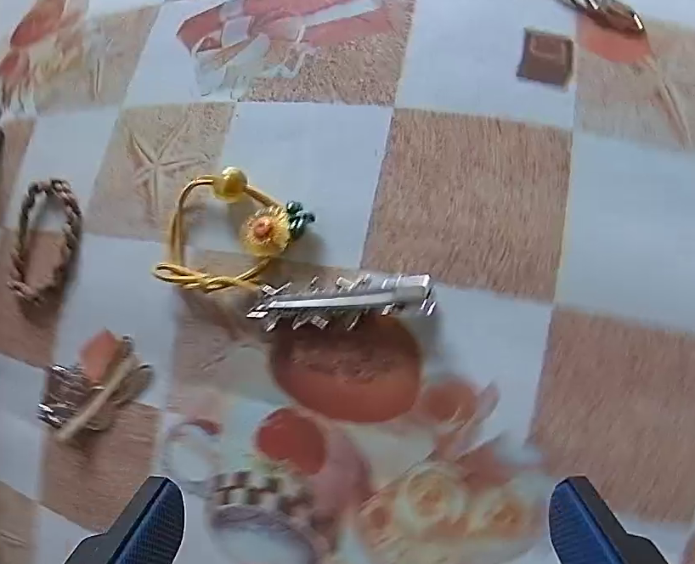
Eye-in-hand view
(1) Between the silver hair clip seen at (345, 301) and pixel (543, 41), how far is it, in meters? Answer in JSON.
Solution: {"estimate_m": 0.123}
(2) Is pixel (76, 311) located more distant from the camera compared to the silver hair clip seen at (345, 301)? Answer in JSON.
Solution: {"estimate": true}
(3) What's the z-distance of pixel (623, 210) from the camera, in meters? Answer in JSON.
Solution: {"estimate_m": 0.155}
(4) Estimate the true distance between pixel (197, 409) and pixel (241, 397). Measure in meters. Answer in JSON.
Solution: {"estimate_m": 0.019}
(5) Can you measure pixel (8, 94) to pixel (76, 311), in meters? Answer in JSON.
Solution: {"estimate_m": 0.163}
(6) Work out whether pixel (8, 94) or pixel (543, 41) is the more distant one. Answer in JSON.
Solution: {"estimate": "pixel (8, 94)"}
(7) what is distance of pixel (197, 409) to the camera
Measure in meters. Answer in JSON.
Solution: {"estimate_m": 0.179}
